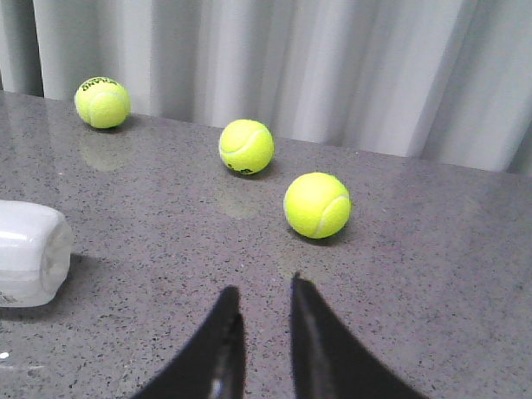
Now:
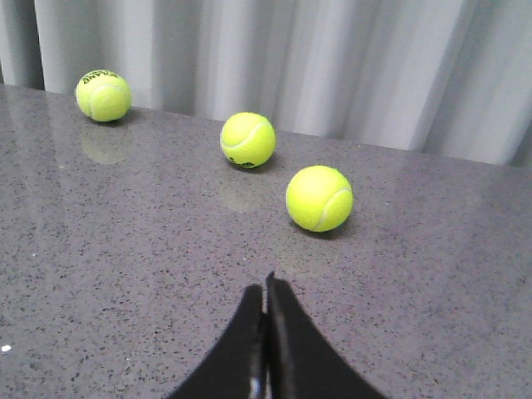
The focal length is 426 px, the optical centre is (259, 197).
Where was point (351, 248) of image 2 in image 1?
[349, 254]
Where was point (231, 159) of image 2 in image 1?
[230, 165]
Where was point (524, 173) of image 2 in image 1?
[521, 180]
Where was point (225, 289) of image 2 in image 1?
hidden
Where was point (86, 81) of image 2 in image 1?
[85, 89]
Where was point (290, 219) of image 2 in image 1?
[288, 226]
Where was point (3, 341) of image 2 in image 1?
[1, 348]
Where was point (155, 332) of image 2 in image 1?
[153, 339]
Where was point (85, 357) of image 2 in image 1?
[83, 364]
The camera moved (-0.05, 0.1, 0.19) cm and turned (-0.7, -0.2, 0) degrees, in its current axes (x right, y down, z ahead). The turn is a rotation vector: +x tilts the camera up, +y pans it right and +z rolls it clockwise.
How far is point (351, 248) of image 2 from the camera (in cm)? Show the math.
Same point in image 1: (349, 254)
Lens distortion: small
With the camera's turn undone = (349, 254) rotated by (0.7, 0.2, 0) degrees = (350, 249)
Disparity in x = 350 - 351 = -1 px, too small to triangulate
Estimated depth ~ 42.2 cm
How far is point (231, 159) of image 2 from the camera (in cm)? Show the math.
Same point in image 1: (230, 165)
Lens distortion: small
With the camera's turn undone = (230, 165) rotated by (0.7, 0.2, 0) degrees = (231, 160)
Disparity in y = 160 - 159 = 1 px, too small to triangulate
Estimated depth ~ 51.5 cm
